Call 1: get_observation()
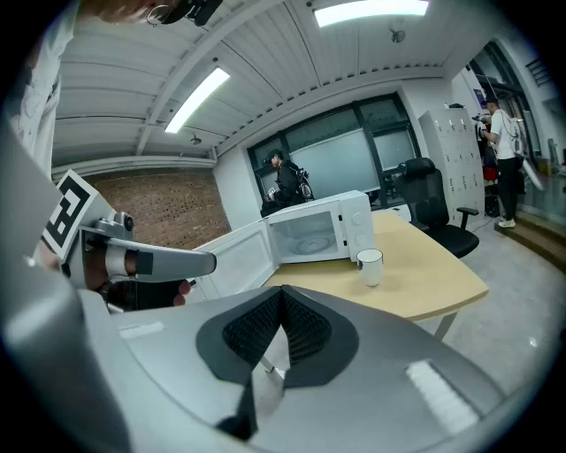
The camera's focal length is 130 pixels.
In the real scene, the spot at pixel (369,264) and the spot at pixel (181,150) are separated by three hundred sixty-nine centimetres, point to point.
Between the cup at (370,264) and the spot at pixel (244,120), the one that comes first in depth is the cup at (370,264).
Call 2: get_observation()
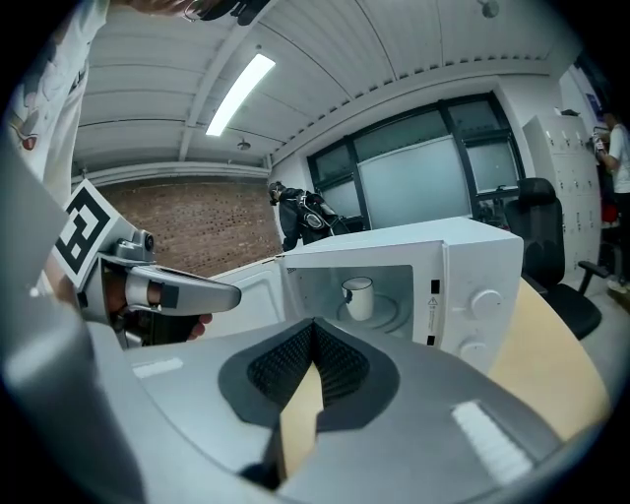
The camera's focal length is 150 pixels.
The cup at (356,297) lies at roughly thirty-three centimetres from the camera.
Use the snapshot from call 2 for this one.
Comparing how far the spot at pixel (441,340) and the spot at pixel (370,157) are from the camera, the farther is the spot at pixel (370,157).
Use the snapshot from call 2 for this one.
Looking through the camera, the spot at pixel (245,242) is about two hundred eighty-nine centimetres away.
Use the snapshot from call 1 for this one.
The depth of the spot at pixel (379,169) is two hundred seven centimetres.
